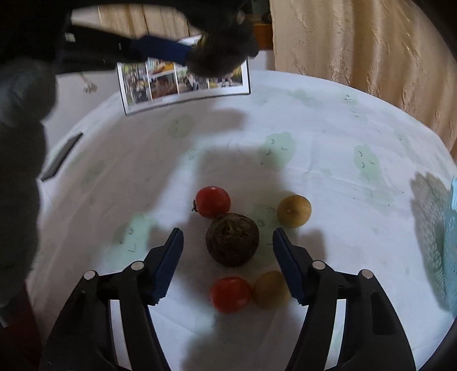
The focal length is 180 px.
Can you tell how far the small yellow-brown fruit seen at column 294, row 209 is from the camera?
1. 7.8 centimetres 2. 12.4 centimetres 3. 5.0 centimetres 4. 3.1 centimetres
2.
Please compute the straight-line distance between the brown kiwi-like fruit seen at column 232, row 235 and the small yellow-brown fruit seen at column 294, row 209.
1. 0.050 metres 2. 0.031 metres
1.
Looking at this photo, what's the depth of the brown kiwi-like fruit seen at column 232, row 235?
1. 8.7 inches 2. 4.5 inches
2.
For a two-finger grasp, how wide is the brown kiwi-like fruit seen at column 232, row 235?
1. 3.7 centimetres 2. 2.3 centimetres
1.
